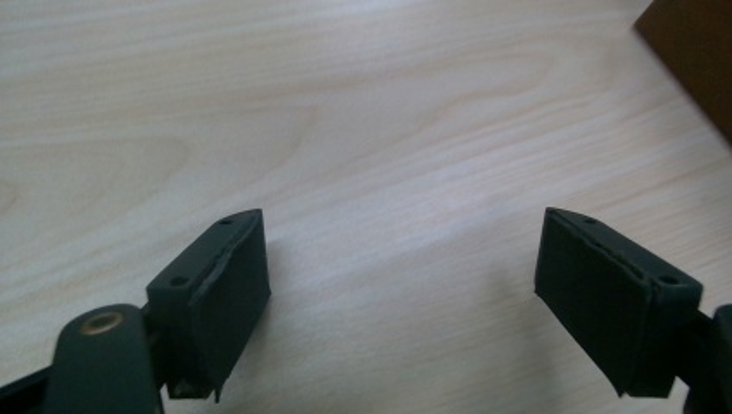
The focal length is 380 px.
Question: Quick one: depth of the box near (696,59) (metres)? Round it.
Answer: About 0.14m

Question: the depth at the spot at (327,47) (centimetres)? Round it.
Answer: About 14cm

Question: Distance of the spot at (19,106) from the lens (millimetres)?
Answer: About 120mm

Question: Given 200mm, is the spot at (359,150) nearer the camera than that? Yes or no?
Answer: Yes

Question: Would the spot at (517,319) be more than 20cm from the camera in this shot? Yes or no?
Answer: No

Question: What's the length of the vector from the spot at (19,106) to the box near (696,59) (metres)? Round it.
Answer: About 0.24m

